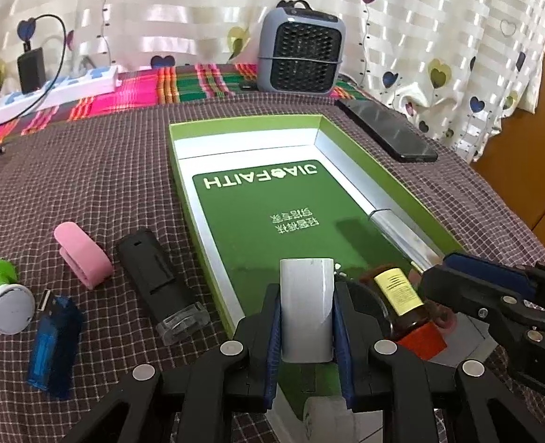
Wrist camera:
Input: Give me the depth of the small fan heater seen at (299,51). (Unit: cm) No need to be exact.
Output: 33 centimetres.
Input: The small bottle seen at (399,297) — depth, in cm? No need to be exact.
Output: 13 centimetres.
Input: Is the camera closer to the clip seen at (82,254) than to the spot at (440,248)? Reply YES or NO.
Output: YES.
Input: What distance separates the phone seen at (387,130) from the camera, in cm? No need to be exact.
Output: 34 centimetres.
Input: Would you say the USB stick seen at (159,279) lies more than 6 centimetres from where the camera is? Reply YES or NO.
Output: YES.
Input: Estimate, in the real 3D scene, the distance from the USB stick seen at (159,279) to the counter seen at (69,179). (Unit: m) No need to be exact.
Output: 0.16 metres.
